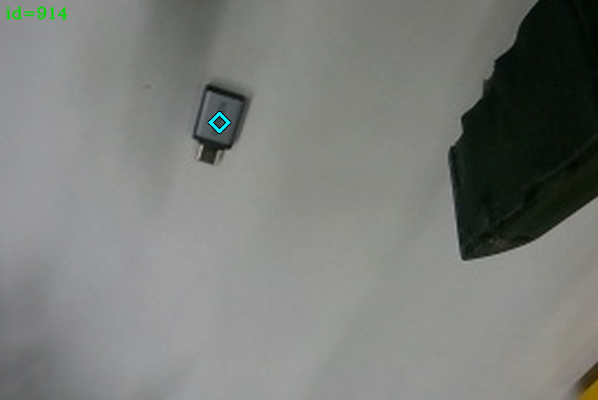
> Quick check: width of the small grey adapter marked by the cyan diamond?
I'd put it at 1.6 centimetres.
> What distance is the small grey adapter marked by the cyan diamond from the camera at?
Around 16.3 centimetres.
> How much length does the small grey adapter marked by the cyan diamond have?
Around 2.8 centimetres long.
